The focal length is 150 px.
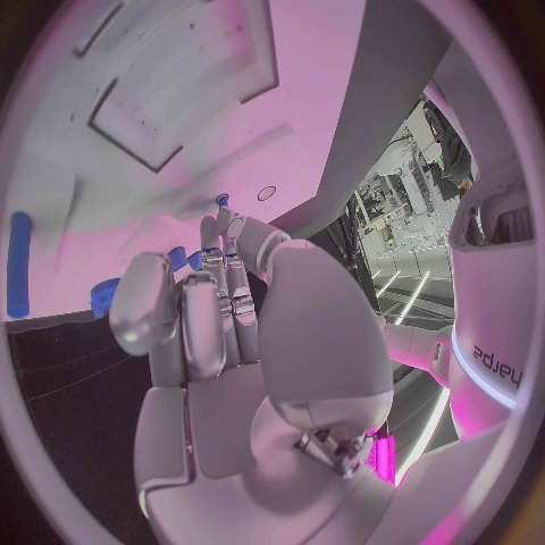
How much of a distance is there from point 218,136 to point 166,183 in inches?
1.76

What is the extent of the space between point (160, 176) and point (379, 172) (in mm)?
2733

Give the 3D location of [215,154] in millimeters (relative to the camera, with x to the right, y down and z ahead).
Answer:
(-35, -64, 90)

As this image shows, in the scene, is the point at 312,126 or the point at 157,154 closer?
the point at 157,154

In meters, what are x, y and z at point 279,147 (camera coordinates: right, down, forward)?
(0.010, -0.082, 0.110)

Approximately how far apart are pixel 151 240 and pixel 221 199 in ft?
0.254

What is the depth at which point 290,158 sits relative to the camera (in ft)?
0.421

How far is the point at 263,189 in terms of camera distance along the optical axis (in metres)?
0.150

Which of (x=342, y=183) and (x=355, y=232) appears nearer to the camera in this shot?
(x=342, y=183)

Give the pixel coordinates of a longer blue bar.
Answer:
(18, 265)

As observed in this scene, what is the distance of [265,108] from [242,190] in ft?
0.220

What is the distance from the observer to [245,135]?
8.6 centimetres

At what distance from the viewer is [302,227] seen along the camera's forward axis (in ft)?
1.401

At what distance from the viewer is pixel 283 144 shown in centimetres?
10.9

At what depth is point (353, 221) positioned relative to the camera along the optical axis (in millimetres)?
580

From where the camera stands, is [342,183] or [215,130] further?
[342,183]

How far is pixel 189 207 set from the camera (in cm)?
11.8

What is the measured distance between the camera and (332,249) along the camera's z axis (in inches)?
26.29
